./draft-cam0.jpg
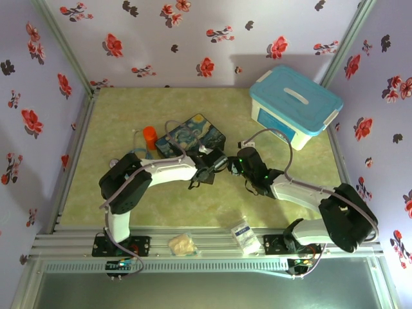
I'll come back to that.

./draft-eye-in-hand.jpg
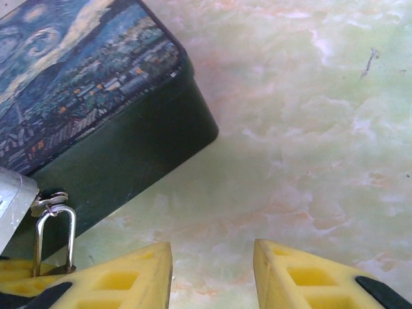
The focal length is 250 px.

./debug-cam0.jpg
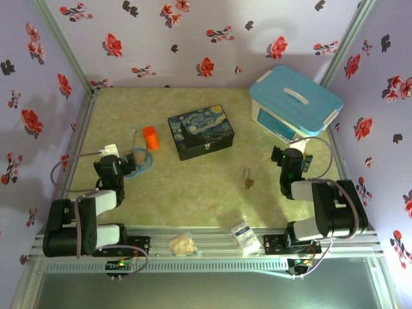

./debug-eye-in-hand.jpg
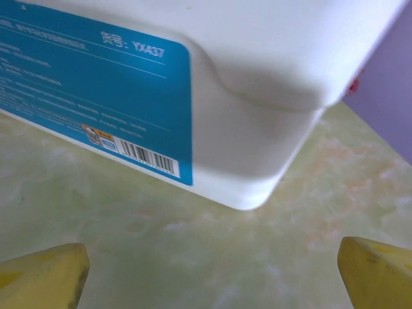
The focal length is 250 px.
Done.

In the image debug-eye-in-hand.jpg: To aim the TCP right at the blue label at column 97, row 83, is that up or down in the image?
up
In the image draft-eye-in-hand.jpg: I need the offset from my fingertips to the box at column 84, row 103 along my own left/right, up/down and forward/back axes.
7.2 cm left; 3.9 cm up; 7.1 cm forward
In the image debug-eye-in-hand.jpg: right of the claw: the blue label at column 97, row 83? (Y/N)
N
